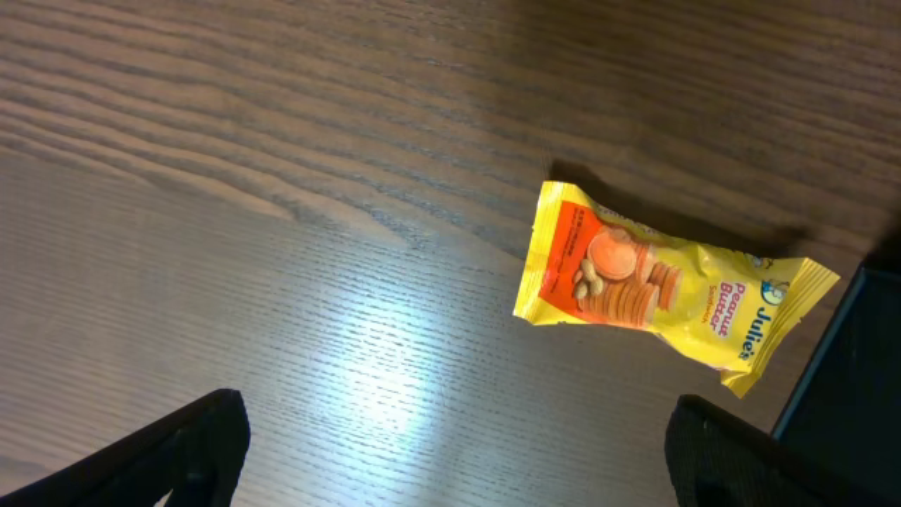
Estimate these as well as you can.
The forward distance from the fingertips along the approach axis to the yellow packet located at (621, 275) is 3.8 inches.
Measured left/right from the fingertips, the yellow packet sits 2.8 inches to the right.
